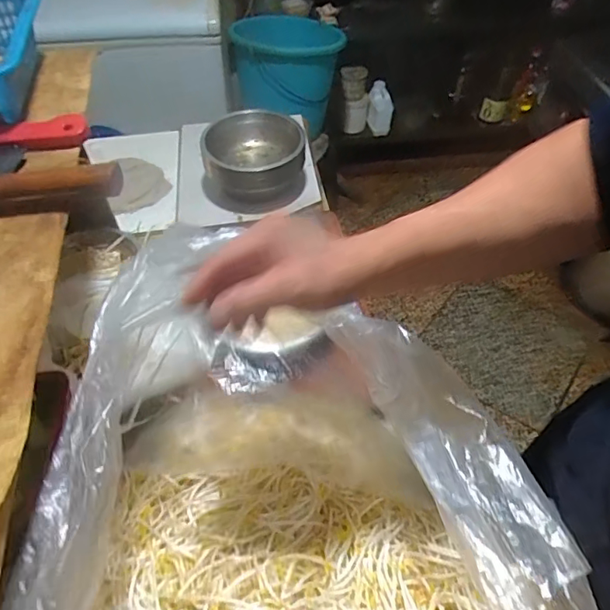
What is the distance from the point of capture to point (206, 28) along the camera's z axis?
51.36 inches

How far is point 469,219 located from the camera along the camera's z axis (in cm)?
41.0

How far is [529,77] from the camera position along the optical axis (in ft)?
6.557

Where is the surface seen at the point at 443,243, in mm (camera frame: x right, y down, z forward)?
(109, -49, 400)

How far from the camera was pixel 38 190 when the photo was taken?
453 mm

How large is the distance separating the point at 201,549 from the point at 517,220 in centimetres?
41.8

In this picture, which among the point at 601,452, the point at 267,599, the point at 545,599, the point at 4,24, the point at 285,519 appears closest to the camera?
the point at 545,599

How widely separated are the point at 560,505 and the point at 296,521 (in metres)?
0.247

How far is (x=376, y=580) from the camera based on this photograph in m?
0.479

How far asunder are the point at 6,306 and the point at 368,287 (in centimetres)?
28.0

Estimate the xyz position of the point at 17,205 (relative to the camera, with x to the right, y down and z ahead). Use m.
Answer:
(-0.260, -0.090, 0.458)

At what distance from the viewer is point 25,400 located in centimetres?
32.8

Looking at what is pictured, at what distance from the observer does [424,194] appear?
216.7cm

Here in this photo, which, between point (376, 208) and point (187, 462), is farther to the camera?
point (376, 208)

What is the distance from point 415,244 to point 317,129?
59.18 inches

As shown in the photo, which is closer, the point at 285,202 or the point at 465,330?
the point at 285,202

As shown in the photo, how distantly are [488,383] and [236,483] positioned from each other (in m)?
1.192

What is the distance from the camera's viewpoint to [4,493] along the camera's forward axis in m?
0.292

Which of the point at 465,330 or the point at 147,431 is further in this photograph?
the point at 465,330

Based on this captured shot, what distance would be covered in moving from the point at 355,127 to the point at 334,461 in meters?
1.731

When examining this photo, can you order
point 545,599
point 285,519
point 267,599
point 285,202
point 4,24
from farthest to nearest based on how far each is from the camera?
point 285,202 > point 4,24 > point 285,519 > point 267,599 > point 545,599

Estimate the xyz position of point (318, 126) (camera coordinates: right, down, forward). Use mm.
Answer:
(48, -624, 1773)

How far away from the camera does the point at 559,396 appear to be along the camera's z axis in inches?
59.55
